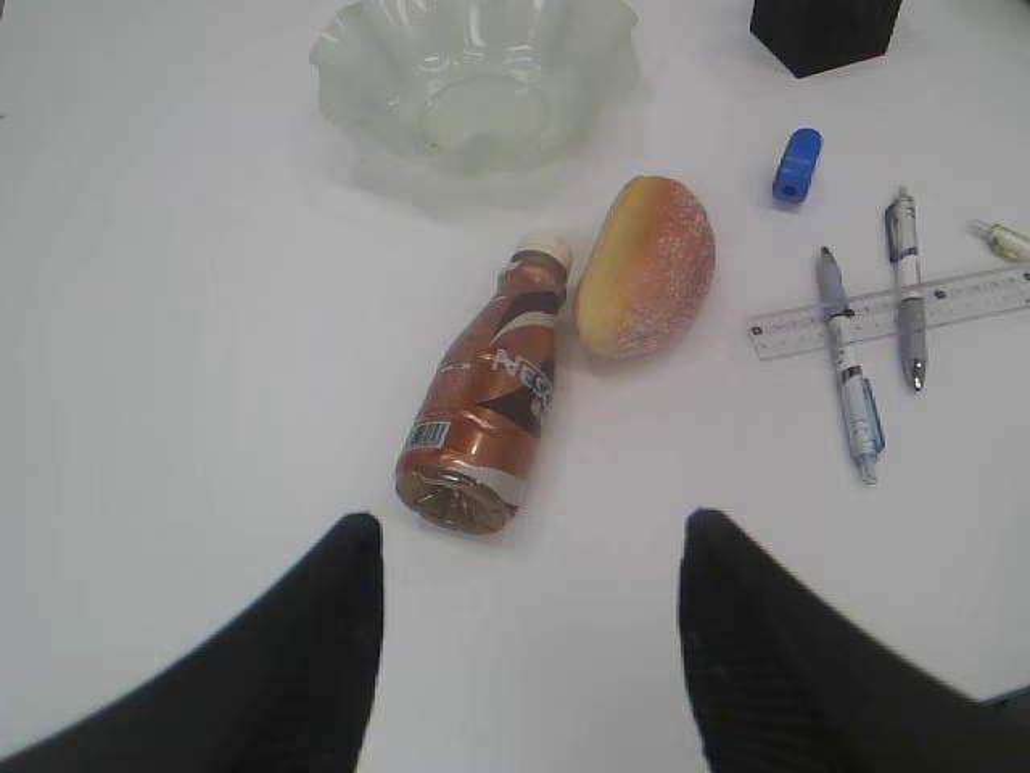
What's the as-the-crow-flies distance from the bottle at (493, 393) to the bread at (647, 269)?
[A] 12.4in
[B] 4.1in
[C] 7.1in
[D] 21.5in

[B] 4.1in

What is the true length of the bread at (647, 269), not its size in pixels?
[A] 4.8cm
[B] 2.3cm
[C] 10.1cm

[C] 10.1cm

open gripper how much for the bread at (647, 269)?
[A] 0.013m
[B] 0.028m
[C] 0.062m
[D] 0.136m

[C] 0.062m

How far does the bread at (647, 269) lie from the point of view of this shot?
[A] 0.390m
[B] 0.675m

[A] 0.390m

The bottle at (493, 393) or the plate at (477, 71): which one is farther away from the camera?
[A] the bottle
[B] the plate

[B] the plate

